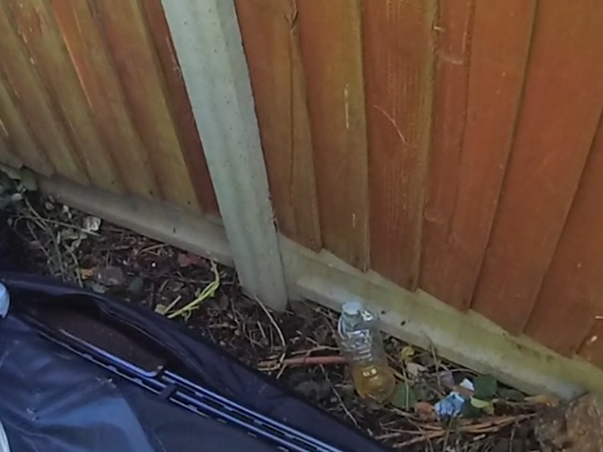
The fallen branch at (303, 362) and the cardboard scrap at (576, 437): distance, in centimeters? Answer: about 54.6 centimeters
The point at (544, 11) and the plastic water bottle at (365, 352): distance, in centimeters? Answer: about 99.3 centimeters
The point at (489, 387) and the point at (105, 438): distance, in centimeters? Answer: about 75.2 centimeters
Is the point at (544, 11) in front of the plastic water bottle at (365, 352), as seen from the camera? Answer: yep
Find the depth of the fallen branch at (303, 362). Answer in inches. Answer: about 110.5 inches
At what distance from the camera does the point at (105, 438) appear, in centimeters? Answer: about 247.9 centimeters
